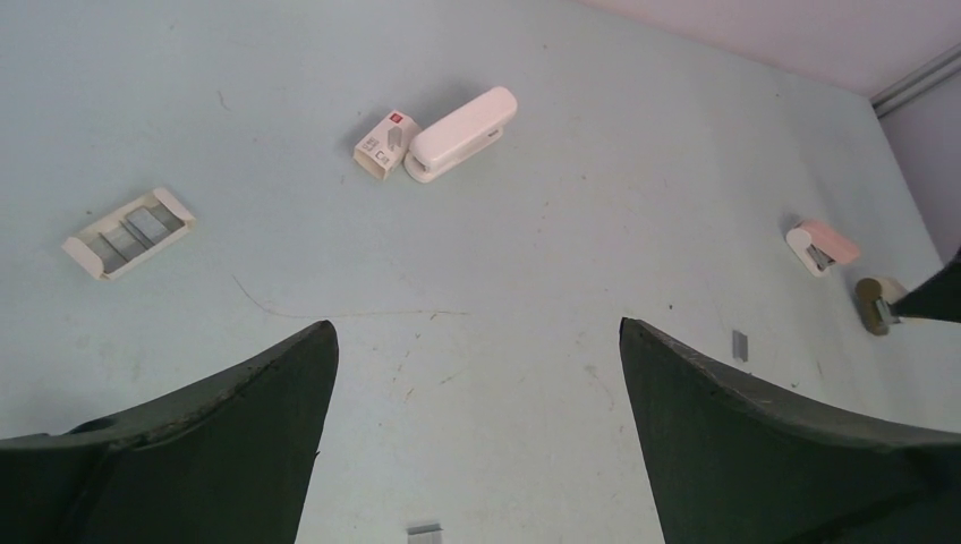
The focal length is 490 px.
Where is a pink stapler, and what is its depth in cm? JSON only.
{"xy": [822, 248], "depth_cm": 53.3}
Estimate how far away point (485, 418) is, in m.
0.351
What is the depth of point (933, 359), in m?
0.579
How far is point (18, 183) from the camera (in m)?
0.295
